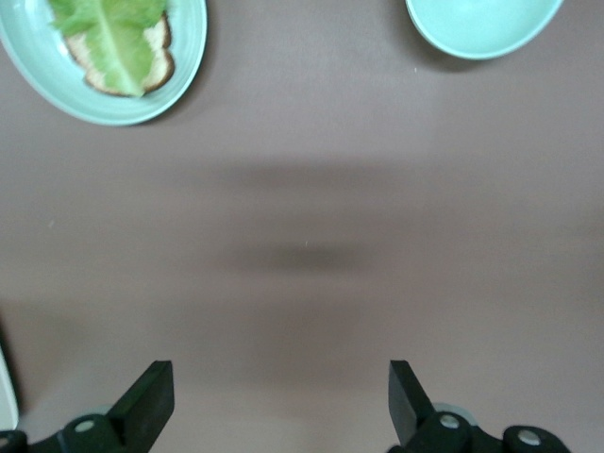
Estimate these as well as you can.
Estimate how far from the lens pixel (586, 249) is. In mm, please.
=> About 415 mm.
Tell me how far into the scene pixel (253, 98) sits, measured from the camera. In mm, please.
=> Somewhere near 379 mm.
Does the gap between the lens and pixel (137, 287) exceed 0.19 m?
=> Yes.
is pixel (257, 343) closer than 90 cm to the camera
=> Yes.
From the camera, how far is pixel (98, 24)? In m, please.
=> It's roughly 0.332 m from the lens.
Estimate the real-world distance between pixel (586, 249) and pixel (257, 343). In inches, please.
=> My estimate is 16.0 in.
